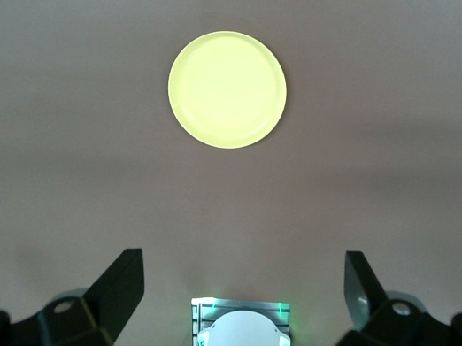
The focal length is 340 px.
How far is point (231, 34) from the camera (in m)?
0.519
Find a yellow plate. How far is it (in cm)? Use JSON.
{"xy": [226, 82], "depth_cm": 54.7}
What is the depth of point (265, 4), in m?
0.514
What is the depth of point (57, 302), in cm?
10.7
